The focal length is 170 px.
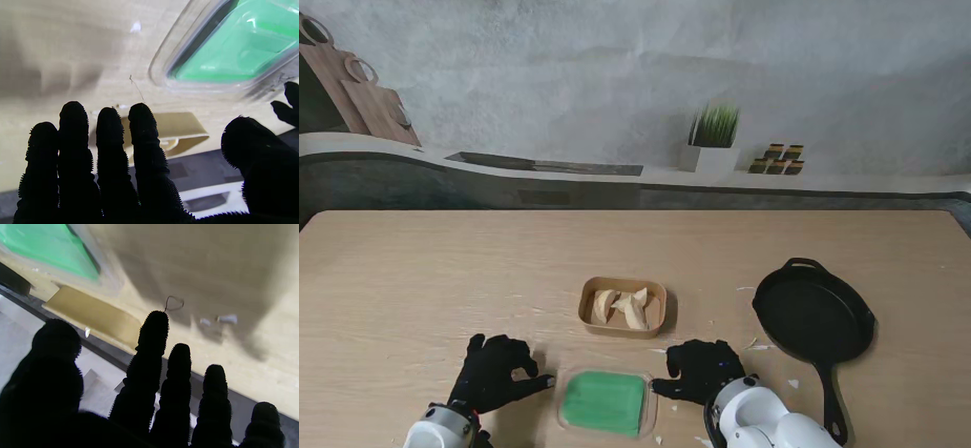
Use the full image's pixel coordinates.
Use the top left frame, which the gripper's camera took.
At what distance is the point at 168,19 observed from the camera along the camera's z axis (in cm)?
12.7

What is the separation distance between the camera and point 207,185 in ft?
2.05

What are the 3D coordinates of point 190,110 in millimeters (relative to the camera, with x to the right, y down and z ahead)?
(65, -3, 292)

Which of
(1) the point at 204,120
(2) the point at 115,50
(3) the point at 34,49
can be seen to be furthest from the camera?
(1) the point at 204,120

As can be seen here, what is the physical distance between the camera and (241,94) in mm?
301

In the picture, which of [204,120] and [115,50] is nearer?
[115,50]

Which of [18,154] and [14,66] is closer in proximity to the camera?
[14,66]

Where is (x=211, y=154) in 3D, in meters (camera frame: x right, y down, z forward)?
(0.237, 0.170, 0.710)

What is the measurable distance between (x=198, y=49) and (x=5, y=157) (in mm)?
301

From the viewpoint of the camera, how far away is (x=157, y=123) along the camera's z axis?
0.819ft

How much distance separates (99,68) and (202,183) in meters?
0.60

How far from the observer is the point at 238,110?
1.230 ft

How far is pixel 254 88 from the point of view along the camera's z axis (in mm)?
297

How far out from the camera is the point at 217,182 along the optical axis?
65.0 centimetres

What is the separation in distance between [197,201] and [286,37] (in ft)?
1.72

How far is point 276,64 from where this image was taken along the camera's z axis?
24.7 centimetres

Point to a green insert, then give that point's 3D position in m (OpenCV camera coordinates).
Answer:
(246, 40), at (0.093, -0.070, 0.181)

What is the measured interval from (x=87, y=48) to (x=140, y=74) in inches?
2.39
